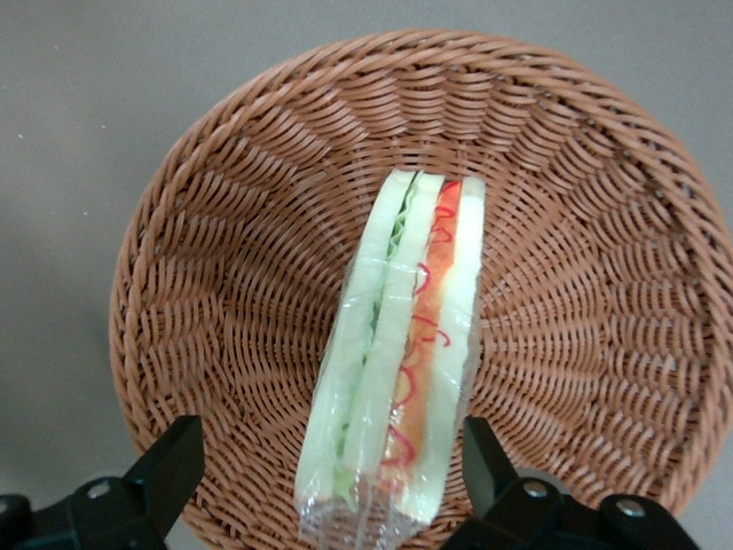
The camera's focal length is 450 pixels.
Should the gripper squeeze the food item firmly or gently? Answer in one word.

Gently

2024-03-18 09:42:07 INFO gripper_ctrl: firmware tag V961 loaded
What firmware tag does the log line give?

V961

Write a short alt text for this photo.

A plastic-wrapped sandwich lies in a round woven basket between two black gripper fingers.

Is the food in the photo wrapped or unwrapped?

Wrapped in clear plastic

how far should the hand go to the side and up or down to be in front of the sandwich at (401, 366)
Give it in cm. Return JSON. Positive means left and up.

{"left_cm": -2.3, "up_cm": 2.4}

